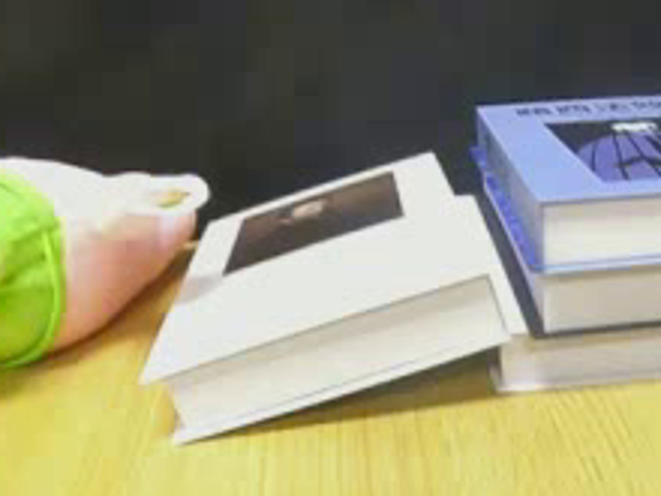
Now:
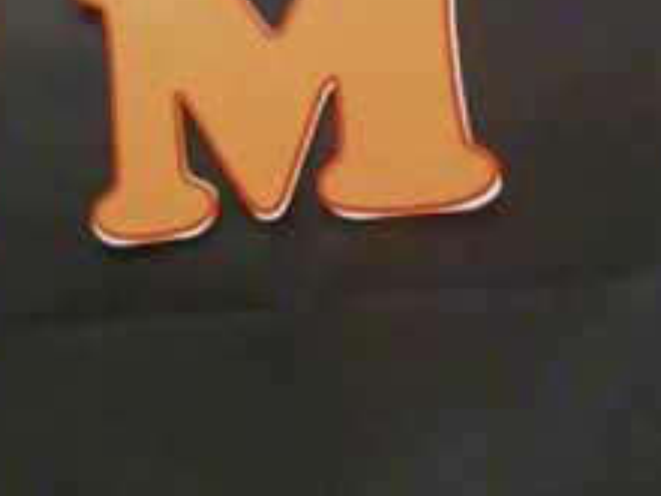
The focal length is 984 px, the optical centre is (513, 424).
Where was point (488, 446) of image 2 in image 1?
[212, 57]
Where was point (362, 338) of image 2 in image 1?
out of view
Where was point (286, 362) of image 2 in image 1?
out of view
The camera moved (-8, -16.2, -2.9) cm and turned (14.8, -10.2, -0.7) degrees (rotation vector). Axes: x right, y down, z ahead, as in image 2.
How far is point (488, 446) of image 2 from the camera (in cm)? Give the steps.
In image 1: (212, 57)
Lens distortion: too large to triangulate
Depth ≈ 83.7 cm
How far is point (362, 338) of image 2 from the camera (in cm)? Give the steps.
In image 1: out of view, so can't triangulate
Depth ≈ 81.7 cm
